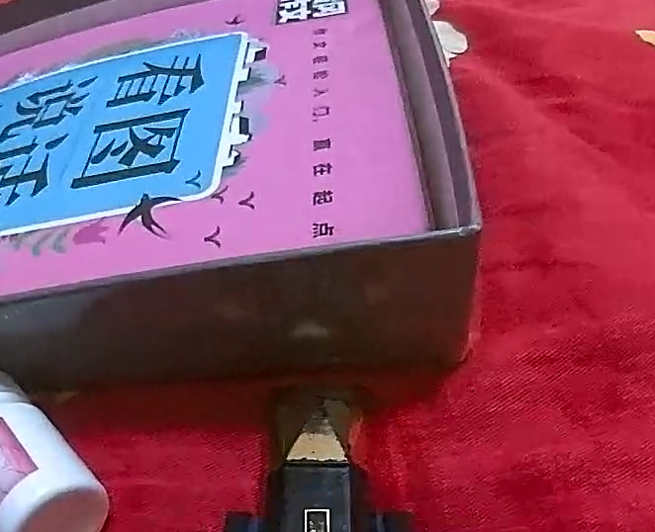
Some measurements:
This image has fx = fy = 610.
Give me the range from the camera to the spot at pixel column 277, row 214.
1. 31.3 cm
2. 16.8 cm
2.
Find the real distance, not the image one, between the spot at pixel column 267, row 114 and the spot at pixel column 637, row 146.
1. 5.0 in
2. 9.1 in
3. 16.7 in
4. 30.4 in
1.
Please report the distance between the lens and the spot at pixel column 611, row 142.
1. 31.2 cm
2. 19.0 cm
2.
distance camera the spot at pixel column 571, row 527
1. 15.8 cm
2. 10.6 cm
2.
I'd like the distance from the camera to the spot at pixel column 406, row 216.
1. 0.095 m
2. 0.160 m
2.
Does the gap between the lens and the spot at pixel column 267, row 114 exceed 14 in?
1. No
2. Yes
1.
